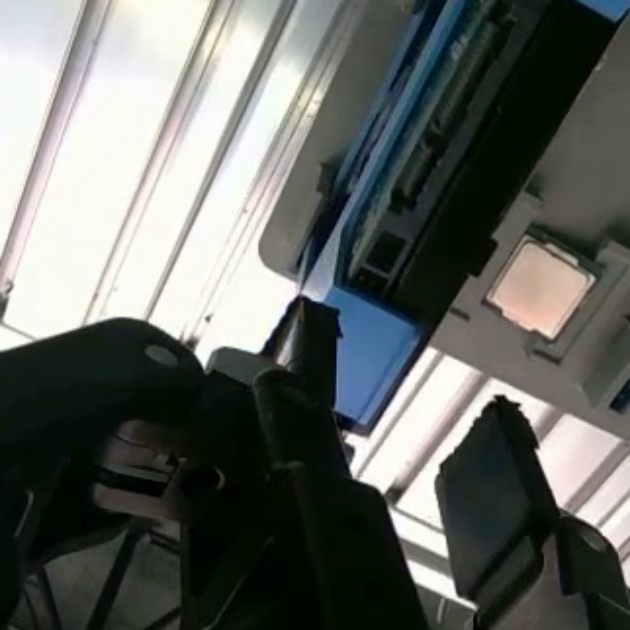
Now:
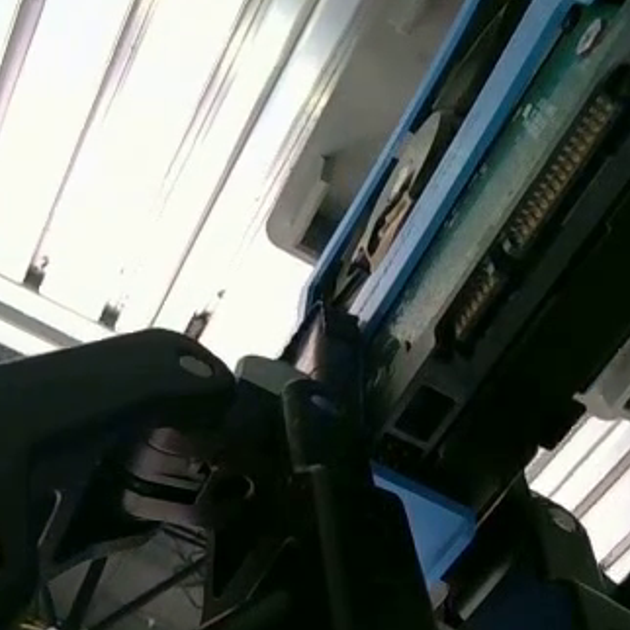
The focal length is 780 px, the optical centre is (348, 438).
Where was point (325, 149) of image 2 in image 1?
[323, 155]
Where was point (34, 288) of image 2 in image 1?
out of view
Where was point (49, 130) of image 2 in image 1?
[4, 137]
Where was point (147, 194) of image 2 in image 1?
[119, 208]
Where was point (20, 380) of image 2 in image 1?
on the gripper
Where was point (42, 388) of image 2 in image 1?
on the gripper
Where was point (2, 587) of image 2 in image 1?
on the gripper
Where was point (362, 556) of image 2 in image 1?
on the gripper
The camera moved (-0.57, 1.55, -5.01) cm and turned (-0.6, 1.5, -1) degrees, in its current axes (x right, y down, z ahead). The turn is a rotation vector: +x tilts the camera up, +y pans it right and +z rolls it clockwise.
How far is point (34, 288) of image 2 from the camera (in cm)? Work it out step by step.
In image 1: out of view, so can't triangulate
Estimated depth ≈ 38.5 cm
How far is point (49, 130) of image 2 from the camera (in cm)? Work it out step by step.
In image 1: (4, 137)
Lens distortion: small
Corrected for the turn = (4, 137) rotated by (0.6, -1.5, 1) degrees = (-17, 118)
Shift in x = -17 - 49 = -66 px
Pixels from centre = -17 - 348 = -365 px
Depth = (focal length × move right - pixels from centre × move ahead) / shift = (780 × (-0.57) - (-365) × (-5.01)) / (-66) = (-444.6 - 1828.65) / (-66) = -2273.25 / (-66) = 34.4 cm
